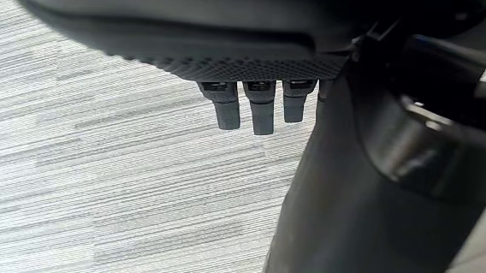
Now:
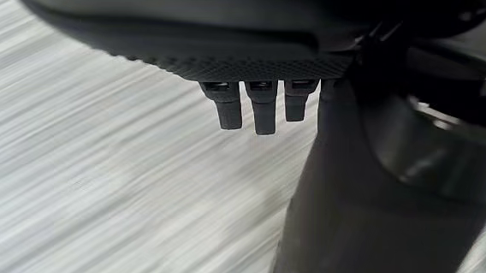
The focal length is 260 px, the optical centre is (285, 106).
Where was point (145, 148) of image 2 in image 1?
hidden
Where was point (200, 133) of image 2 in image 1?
hidden
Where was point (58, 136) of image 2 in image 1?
hidden
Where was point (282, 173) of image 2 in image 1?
hidden
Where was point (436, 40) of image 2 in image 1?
on the gripper
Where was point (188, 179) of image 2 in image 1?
hidden
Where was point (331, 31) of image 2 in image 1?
on the gripper
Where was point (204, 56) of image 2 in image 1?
on the gripper
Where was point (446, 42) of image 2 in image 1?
on the gripper
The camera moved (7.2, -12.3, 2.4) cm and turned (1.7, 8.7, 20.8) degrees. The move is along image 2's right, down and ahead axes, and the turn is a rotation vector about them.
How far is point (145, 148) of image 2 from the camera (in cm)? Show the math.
In image 1: hidden, so can't triangulate
Depth ≈ 54.9 cm
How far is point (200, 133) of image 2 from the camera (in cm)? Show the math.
In image 1: hidden, so can't triangulate
Depth ≈ 55.4 cm
